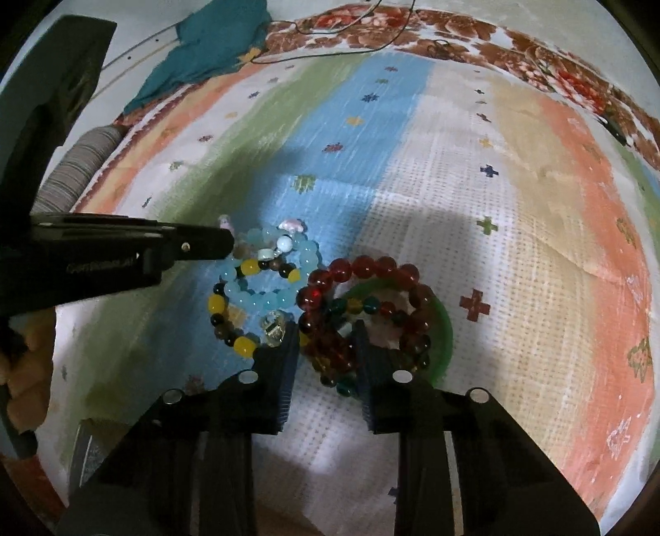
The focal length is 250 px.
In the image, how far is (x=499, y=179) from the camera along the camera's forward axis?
0.166 meters

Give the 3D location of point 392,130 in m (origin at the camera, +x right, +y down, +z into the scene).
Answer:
(0.062, -0.137, 0.218)

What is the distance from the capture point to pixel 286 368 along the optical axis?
0.084 metres

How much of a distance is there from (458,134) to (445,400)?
0.781ft

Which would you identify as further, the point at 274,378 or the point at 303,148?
the point at 303,148

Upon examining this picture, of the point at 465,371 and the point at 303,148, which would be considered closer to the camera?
the point at 465,371

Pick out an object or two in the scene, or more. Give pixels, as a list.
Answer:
- red bracelet (363,268)

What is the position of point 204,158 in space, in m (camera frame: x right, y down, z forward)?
(-0.146, -0.131, 0.252)

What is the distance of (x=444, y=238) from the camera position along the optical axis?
15.2cm

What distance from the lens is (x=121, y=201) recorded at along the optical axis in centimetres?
25.6

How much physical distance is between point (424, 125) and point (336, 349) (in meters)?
0.228

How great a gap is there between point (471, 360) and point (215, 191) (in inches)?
9.74

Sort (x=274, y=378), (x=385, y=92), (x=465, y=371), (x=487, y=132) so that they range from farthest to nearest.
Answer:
1. (x=385, y=92)
2. (x=487, y=132)
3. (x=465, y=371)
4. (x=274, y=378)

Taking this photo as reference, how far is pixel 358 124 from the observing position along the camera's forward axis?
23.2cm

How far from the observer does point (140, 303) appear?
0.556 ft

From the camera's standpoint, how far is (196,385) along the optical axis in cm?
13.9

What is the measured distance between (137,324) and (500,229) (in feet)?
0.933

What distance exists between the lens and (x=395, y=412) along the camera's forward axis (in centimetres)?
6.5
